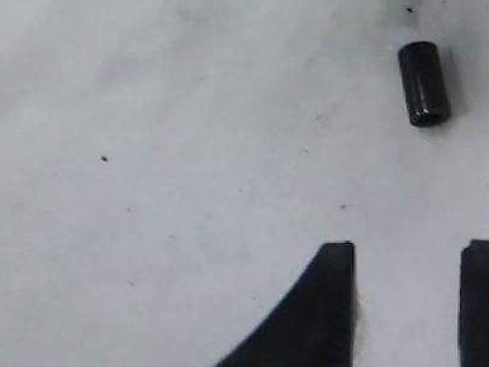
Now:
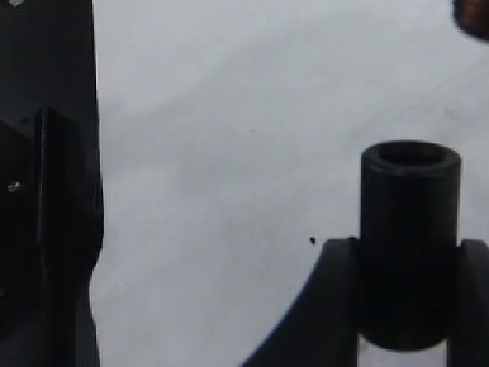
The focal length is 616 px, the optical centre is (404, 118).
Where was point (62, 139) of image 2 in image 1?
out of view
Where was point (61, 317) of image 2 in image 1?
out of view
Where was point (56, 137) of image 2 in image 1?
out of view
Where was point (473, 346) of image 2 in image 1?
on the gripper
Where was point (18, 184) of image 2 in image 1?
out of view
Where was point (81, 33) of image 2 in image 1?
out of view
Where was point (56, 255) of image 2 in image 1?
out of view
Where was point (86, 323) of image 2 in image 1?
out of view
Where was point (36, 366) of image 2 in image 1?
out of view
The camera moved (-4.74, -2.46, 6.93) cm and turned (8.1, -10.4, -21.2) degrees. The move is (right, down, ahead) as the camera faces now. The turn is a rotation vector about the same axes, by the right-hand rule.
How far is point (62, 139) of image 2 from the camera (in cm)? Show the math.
In image 1: out of view, so can't triangulate
Estimated depth ≈ 42.6 cm
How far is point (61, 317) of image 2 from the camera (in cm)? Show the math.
In image 1: out of view, so can't triangulate
Estimated depth ≈ 33.0 cm
